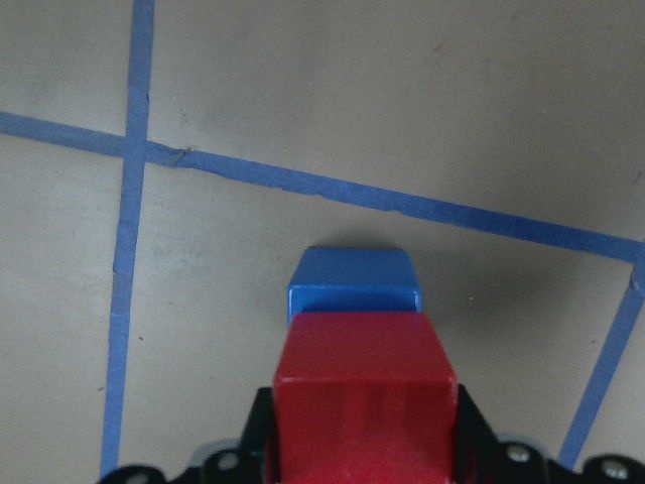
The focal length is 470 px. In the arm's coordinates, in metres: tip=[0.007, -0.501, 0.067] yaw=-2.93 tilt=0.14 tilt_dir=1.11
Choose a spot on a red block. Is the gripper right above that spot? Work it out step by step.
Red block: at (366, 380)
Going straight down, the gripper lands at: (360, 414)
Gap right in the image ≈ 0.003 m
Gap up in the image ≈ 0.027 m
Image right, in the arm's axes = (cos(yaw), sin(yaw)) = (cos(-2.93), sin(-2.93)) = (-0.978, -0.210)
Image up, in the arm's axes = (-sin(yaw), cos(yaw)) = (0.210, -0.978)
Move = gap right × image right + gap up × image up = 0.003 × (-0.978, -0.210) + 0.027 × (0.210, -0.978) = (0.003, -0.027) m
Goal = tip + move = (0.007, -0.501) + (0.003, -0.027) = (0.010, -0.528) m
Length of the move = √(0.003² + (-0.027)²) = 0.027 m
Lined up (within 0.02 m)? 0.027 ≥ 0.02, so no
